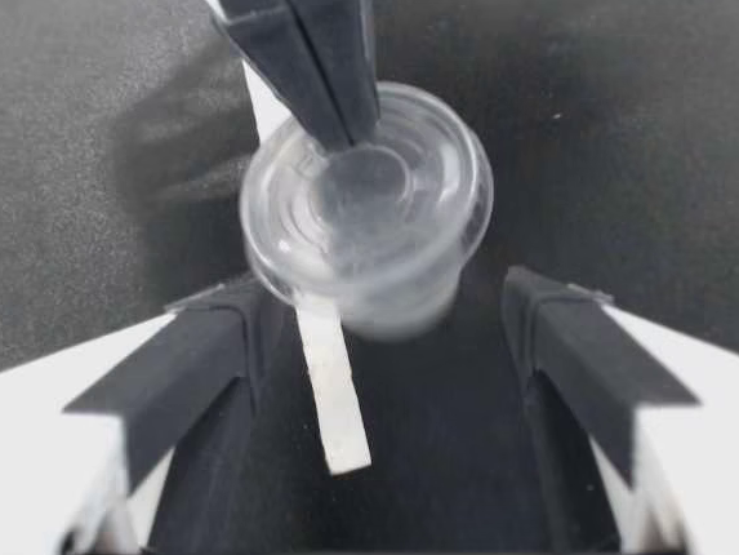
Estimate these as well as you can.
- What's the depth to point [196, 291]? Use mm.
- I'd say 190 millimetres.
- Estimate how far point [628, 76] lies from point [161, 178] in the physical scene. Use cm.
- About 11.4 centimetres.
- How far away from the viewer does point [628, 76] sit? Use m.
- The camera is 0.185 metres from point [628, 76].
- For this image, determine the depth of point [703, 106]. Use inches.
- Maybe 7.0 inches.
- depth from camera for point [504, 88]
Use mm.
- Roughly 192 millimetres from the viewpoint.
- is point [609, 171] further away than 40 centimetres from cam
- no
